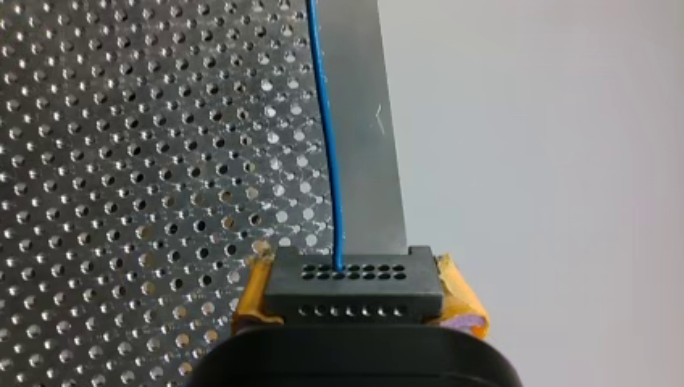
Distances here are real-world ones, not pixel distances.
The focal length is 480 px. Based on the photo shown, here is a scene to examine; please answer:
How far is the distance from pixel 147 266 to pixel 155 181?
0.062 meters

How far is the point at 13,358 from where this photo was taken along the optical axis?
33.8 centimetres

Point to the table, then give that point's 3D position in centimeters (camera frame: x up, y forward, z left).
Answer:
[121,162], at (3.3, 35.5, 16.2)

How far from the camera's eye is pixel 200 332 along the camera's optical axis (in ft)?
1.149

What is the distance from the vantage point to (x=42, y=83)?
0.351m

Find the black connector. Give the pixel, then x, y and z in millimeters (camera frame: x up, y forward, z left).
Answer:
(355, 279), at (-17, 113, -3)

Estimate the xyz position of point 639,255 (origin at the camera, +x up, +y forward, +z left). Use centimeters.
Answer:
(-4.1, 40.8, -24.7)

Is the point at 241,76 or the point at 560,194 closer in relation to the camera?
the point at 241,76

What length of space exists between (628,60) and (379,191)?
243mm

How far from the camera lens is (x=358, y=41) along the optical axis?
14.81 inches

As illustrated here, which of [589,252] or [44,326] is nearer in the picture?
[44,326]

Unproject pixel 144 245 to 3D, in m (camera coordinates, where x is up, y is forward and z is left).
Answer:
(-0.028, 0.351, 0.144)

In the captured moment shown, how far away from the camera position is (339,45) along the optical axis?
0.375 m

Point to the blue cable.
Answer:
(329, 137)

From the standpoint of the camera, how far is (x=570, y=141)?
405 mm

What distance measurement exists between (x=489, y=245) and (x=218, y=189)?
0.716 feet

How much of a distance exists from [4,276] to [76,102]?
0.134 meters

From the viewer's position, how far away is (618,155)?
16.10 inches

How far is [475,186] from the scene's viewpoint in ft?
1.294
